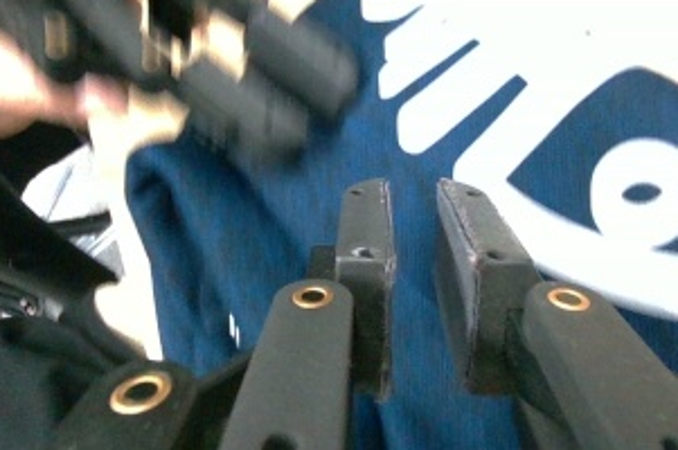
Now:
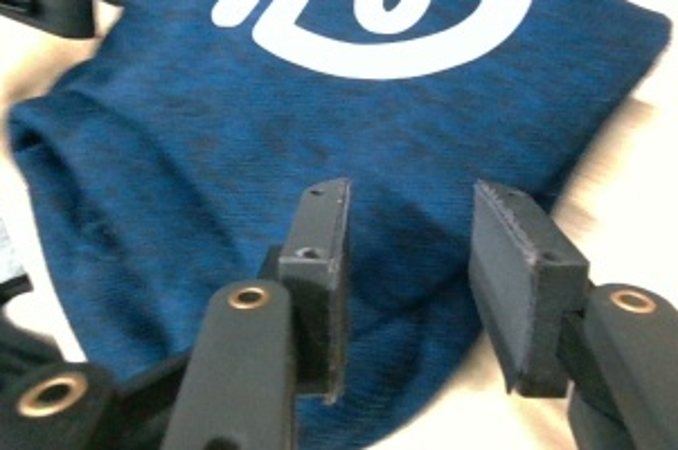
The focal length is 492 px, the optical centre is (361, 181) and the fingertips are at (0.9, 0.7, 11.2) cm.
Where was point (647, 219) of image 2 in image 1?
out of view
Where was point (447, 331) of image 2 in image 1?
out of view
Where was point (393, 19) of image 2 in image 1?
[633, 212]
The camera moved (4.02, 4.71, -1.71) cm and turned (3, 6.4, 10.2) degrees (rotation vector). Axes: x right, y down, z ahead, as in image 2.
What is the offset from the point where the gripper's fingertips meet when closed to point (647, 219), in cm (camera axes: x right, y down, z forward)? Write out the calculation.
In image 1: out of view, so can't triangulate
Depth ≈ 11.8 cm
Right of the camera = (x - centre x) · depth / focal length = (647 - 361) · 11.8 / 492 = 6.9 cm
Down from the camera = (y - centre y) · depth / focal length = (219 - 181) · 11.8 / 492 = 0.9 cm
From the fingertips = (right, down, depth) - fingertips = (6.9, 0.9, 11.8) - (0.9, 0.7, 11.2) = (6.0, 0.2, 0.6) cm
Between the fingers? no
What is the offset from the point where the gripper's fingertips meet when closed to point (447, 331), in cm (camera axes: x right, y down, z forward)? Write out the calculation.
In image 1: out of view, so can't triangulate
Depth ≈ 11.9 cm
Right of the camera = (x - centre x) · depth / focal length = (447 - 361) · 11.9 / 492 = 2.1 cm
Down from the camera = (y - centre y) · depth / focal length = (331 - 181) · 11.9 / 492 = 3.6 cm
From the fingertips = (right, down, depth) - fingertips = (2.1, 3.6, 11.9) - (0.9, 0.7, 11.2) = (1.2, 2.9, 0.7) cm
Between the fingers? no
